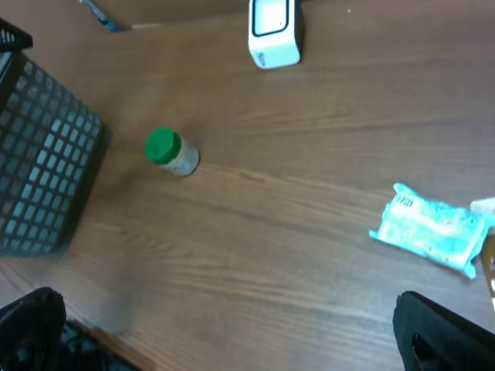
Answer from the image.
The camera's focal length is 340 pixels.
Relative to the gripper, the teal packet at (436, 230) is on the right.
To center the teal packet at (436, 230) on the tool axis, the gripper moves 9.3 inches right and 5.6 inches down.
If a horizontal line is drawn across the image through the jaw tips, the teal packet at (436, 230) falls above it.
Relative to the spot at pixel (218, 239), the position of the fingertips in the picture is lower.
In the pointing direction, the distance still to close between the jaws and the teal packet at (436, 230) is 10.4 inches.
